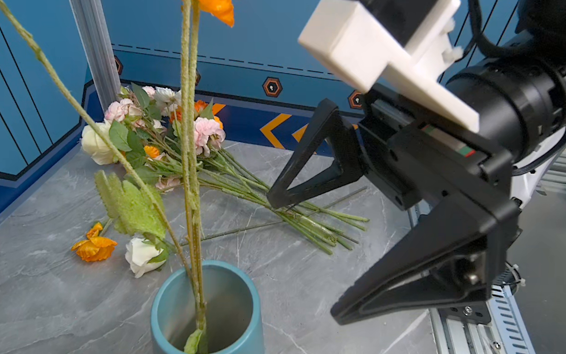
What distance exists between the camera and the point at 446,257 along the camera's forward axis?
13.7 cm

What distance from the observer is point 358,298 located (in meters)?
0.149

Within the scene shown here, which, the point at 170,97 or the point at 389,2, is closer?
the point at 389,2

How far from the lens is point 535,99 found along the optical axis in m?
0.173

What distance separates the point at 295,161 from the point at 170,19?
0.612 metres

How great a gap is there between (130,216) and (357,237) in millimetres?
428

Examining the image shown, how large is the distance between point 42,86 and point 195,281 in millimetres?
622

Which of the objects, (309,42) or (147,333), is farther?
(147,333)

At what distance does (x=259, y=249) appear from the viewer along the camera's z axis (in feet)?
1.667

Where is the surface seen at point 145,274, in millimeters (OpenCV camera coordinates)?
(-210, 139, 448)

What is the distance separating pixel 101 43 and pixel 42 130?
0.757 feet

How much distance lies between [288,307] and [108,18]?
2.285 feet

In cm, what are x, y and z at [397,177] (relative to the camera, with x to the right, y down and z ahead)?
(7.7, 0.2, 21.6)

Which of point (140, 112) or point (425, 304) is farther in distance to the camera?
point (140, 112)

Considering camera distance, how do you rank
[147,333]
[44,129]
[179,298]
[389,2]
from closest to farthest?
[389,2] < [179,298] < [147,333] < [44,129]

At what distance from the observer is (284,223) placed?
55.9cm

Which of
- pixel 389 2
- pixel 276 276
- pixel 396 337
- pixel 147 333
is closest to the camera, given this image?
pixel 389 2

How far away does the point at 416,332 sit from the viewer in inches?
16.82

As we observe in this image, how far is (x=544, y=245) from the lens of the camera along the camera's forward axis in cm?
58.6

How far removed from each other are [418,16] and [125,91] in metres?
0.712

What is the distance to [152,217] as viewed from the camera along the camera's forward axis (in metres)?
0.209

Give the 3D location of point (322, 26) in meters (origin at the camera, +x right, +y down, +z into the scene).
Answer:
(0.015, -0.055, 0.130)

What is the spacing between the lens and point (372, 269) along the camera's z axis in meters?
0.149
